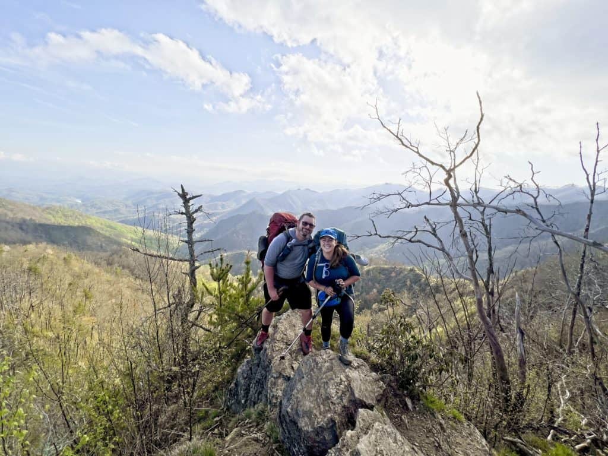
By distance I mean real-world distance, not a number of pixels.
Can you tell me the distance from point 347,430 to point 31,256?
39.2 meters

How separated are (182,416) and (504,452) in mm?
5178

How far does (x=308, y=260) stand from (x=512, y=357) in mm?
8850

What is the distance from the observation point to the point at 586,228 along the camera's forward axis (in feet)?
28.0

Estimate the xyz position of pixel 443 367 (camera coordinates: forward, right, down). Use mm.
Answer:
(4734, 2393, 2393)

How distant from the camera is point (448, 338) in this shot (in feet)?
21.8

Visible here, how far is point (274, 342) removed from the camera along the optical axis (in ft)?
18.6

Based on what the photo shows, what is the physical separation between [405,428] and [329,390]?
123cm

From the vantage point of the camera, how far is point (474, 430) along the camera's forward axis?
162 inches

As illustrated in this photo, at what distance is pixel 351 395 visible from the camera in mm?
3832

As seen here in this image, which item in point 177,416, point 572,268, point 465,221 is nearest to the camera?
point 177,416

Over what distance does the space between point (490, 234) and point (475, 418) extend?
13.1 feet

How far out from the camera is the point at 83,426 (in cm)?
368

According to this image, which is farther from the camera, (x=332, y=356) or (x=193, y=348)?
(x=193, y=348)

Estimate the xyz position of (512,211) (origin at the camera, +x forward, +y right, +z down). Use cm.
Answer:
(510, 385, -30)

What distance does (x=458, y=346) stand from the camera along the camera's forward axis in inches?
341

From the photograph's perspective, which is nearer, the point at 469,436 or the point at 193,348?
the point at 469,436

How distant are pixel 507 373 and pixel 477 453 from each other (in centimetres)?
335

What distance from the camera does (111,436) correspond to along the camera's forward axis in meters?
4.36

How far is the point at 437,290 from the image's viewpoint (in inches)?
963

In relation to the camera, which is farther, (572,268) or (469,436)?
(572,268)

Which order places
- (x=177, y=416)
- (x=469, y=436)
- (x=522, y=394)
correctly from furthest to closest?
(x=522, y=394) > (x=177, y=416) > (x=469, y=436)

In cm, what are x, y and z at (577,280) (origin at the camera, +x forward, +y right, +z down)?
(887, 876, 168)
